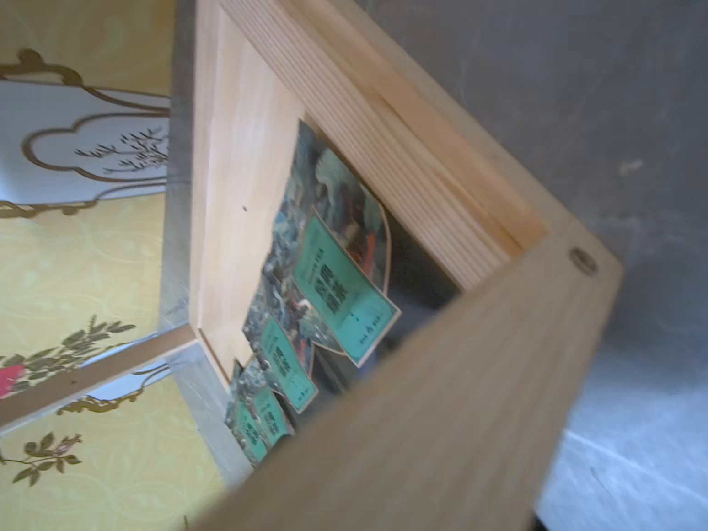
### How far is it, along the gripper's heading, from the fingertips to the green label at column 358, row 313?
The remaining forward travel before the fingers are even with the green label at column 358, row 313 is 55 mm.

